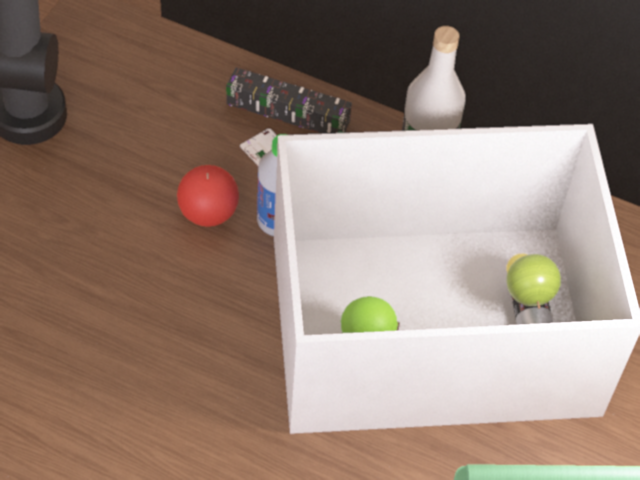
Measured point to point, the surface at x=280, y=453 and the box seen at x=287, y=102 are 0.53 m apart.
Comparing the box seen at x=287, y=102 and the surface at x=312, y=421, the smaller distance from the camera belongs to the surface at x=312, y=421.
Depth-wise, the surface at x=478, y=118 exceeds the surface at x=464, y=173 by 0.59 m.
